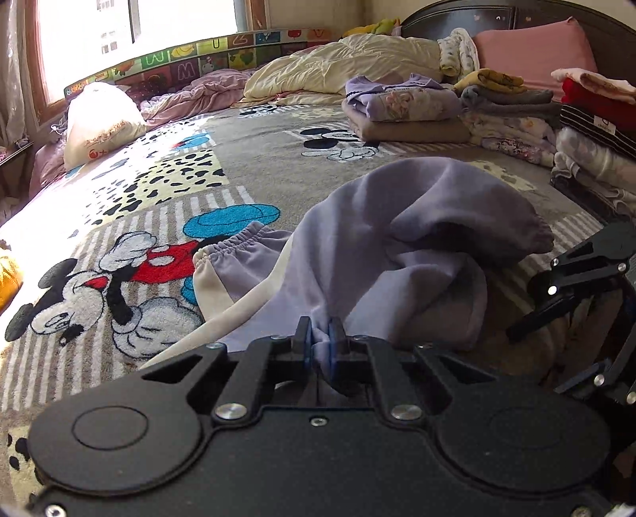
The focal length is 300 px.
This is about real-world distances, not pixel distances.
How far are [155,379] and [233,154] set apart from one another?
535mm

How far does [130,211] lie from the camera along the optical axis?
0.383 meters

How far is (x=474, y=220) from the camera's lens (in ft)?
0.532

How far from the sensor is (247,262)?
0.246m

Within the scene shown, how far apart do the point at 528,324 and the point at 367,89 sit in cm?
56.2

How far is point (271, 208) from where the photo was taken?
34.7cm

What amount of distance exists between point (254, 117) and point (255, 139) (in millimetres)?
315

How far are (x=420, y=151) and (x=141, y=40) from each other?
1.752m

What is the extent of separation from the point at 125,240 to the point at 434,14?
63.17 inches

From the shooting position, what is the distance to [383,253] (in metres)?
0.182

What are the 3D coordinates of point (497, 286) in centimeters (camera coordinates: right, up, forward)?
(15.8, -2.7, 22.8)

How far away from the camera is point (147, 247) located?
301 millimetres

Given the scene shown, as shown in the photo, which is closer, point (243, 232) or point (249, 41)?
point (243, 232)

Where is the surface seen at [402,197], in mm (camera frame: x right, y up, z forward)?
(56, 39, 190)

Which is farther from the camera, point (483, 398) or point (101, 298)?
point (101, 298)

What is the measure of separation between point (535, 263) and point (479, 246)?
0.126 metres

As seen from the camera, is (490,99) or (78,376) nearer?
(78,376)

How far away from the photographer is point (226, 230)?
31.2 cm

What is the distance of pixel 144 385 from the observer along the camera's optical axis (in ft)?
0.204

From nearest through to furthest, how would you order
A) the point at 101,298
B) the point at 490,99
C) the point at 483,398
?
the point at 483,398 < the point at 101,298 < the point at 490,99

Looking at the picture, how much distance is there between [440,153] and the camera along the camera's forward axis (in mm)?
482

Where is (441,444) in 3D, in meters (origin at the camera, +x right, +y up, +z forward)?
(0.025, -0.038, 0.047)

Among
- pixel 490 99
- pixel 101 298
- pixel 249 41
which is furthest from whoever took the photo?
pixel 249 41
